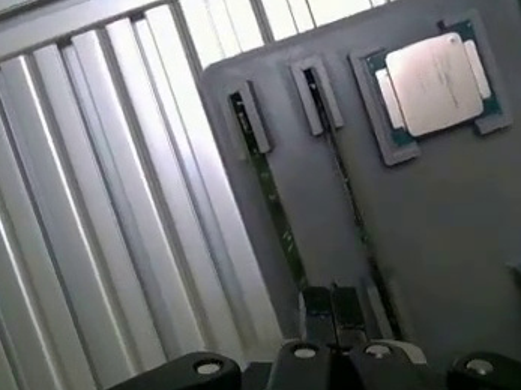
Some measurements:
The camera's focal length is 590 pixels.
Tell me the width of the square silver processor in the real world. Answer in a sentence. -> The estimated width of the square silver processor is 3.7 cm.
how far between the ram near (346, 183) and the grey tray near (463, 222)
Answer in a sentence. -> Between the ram and the grey tray, the distance is 6.1 cm.
